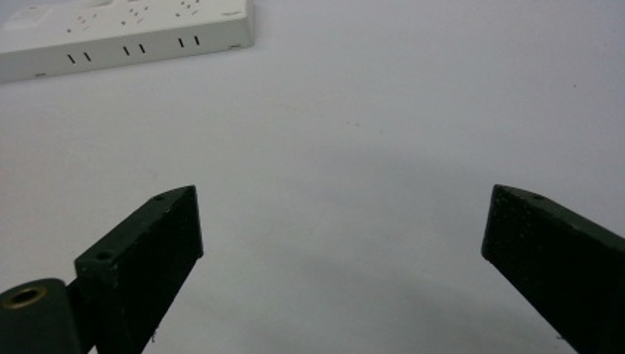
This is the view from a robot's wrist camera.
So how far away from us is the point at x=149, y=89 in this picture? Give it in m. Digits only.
0.234
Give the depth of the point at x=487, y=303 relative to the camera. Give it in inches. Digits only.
4.8
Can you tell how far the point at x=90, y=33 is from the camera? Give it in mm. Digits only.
247
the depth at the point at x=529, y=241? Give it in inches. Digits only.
3.1
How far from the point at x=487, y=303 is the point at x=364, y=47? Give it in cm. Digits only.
19.4
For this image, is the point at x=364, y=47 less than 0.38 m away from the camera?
yes
